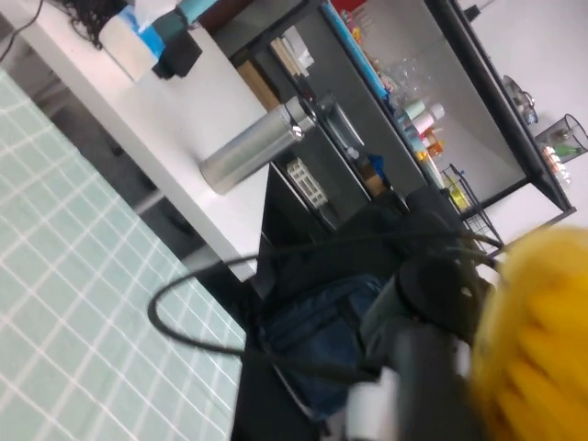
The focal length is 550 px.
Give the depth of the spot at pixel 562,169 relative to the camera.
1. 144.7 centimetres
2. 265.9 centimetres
2

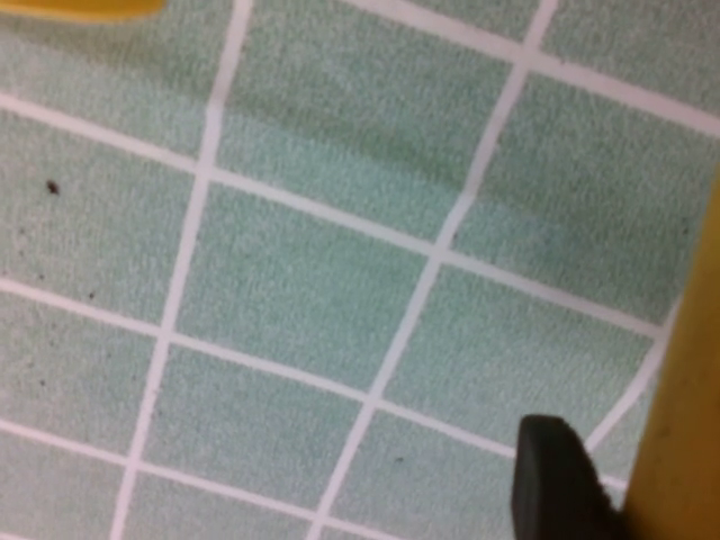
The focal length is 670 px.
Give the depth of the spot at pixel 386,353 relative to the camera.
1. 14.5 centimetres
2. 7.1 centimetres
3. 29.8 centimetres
1

